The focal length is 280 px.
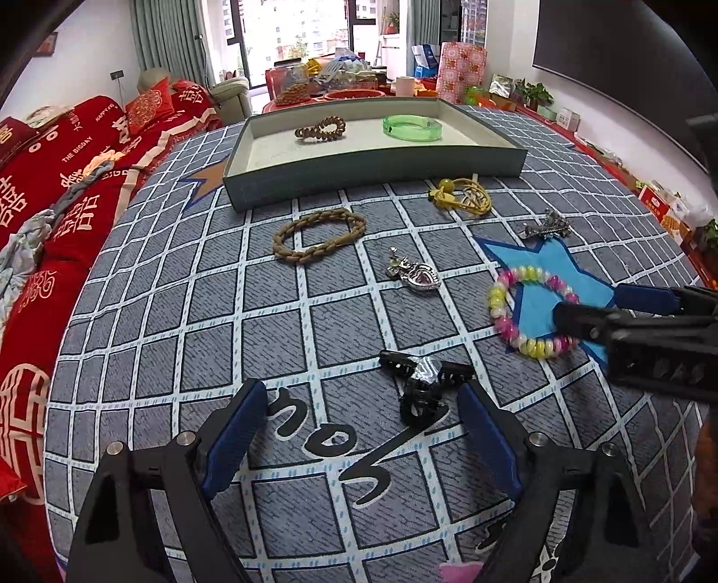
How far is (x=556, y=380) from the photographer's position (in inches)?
4.60

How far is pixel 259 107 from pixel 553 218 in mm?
3589

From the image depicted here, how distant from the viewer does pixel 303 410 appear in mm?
116

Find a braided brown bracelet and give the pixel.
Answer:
(319, 238)

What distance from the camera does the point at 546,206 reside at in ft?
0.69

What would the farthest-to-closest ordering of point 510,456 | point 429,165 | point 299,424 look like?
point 429,165 > point 299,424 > point 510,456

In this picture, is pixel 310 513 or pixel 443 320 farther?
pixel 443 320

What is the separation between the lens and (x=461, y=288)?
0.15 m

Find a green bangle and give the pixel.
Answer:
(413, 127)

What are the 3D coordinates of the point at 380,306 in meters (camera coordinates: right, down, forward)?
(0.010, 0.000, 0.147)

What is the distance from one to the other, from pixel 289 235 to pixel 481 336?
0.14m

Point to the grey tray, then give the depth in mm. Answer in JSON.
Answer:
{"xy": [373, 173], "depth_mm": 209}

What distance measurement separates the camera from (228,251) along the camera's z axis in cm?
17.8

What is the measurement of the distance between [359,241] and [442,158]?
116mm

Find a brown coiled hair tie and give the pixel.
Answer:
[321,128]

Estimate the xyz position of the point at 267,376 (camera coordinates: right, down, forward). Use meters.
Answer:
(-0.046, 0.034, 0.126)

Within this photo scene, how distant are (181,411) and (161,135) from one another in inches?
61.21

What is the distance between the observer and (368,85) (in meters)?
0.87

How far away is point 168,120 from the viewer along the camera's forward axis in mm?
1068

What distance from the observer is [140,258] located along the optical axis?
0.609 feet

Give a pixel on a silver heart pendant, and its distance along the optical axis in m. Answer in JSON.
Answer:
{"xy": [415, 271], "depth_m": 0.155}

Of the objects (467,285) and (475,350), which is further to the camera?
(467,285)
